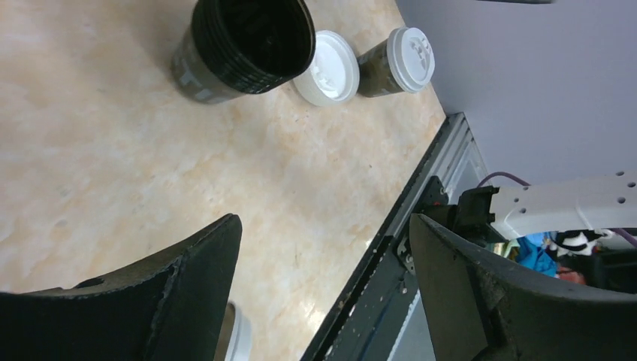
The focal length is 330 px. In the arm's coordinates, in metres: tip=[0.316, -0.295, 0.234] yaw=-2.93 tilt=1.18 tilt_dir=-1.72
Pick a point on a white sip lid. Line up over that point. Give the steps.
White sip lid: at (410, 54)
Going straight down, the gripper lands at: (175, 229)
Error right in the picture ~ 0.252 m
Error up in the picture ~ 0.236 m
Picture right, in the arm's axes = (cos(yaw), sin(yaw)) = (cos(-2.93), sin(-2.93)) = (-0.978, -0.210)
Picture up, in the arm's axes = (-sin(yaw), cos(yaw)) = (0.210, -0.978)
Move = error right * picture right + error up * picture up = 0.252 * (-0.978, -0.210) + 0.236 * (0.210, -0.978) = (-0.197, -0.284) m
Goal = tip + move = (0.316, -0.295) + (-0.197, -0.284) = (0.119, -0.579) m
Distance to move = sqrt((-0.197)**2 + (-0.284)**2) = 0.346 m
Lined up before the move (within 0.02 m)? 0.346 >= 0.02, so no
